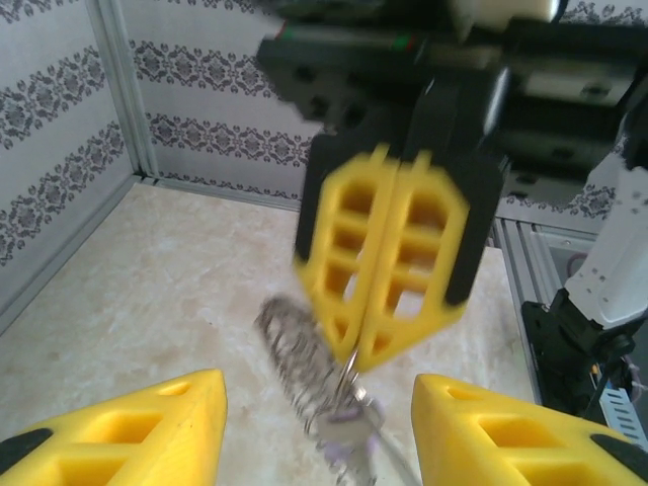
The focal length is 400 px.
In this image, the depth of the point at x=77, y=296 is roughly 58 cm.
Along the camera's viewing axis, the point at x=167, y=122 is 78 cm out.
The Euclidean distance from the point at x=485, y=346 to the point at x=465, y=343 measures 3 cm.
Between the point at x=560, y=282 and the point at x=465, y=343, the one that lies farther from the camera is the point at x=560, y=282.
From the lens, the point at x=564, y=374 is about 52 cm away.
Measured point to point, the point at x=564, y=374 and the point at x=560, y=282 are 20 cm apart.
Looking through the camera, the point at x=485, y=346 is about 57 cm away.
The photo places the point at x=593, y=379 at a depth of 53 cm.
